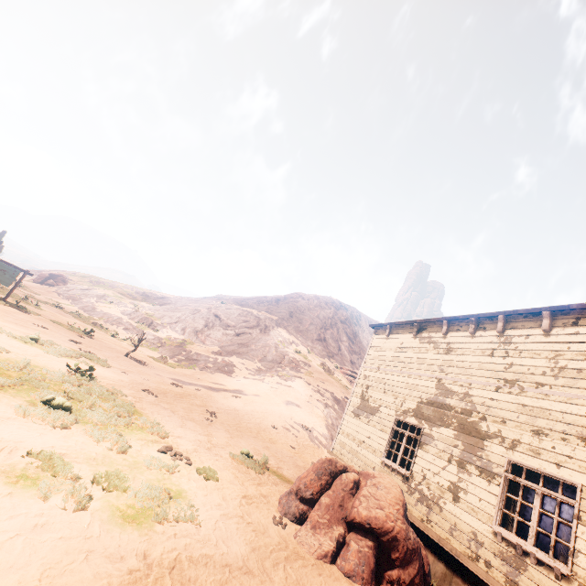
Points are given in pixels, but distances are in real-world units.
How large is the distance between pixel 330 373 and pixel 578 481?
2986cm

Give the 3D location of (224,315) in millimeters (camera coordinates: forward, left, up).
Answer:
(41562, 9676, -3182)

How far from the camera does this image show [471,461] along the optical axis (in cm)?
748

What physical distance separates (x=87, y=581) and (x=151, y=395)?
9921 millimetres

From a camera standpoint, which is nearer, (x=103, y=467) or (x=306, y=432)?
(x=103, y=467)

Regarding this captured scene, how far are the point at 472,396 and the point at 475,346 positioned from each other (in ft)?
5.08

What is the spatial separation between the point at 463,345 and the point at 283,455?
8820 millimetres

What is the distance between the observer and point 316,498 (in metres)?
7.07

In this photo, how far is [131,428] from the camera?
25.9ft

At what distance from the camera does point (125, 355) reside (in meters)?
18.9

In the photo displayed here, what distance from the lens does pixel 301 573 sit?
5051mm

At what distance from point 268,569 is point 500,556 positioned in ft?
16.1

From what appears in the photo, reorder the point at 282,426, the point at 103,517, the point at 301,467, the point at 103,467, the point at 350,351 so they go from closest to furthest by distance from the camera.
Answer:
1. the point at 103,517
2. the point at 103,467
3. the point at 301,467
4. the point at 282,426
5. the point at 350,351

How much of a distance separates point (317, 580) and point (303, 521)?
6.25 feet

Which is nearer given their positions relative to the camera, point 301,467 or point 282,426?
point 301,467

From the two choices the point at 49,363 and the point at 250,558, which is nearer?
the point at 250,558

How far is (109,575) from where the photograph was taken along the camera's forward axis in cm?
332

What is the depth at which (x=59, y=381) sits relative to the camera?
28.2 ft

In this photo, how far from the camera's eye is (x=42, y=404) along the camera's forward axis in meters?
6.77

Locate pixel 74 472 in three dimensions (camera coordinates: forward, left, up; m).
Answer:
(4.87, 3.63, -2.98)

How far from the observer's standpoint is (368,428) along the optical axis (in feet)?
37.7

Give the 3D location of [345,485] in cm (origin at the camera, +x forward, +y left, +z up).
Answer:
(697, -125, -458)

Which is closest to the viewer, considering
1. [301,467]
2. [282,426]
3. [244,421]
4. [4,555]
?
[4,555]
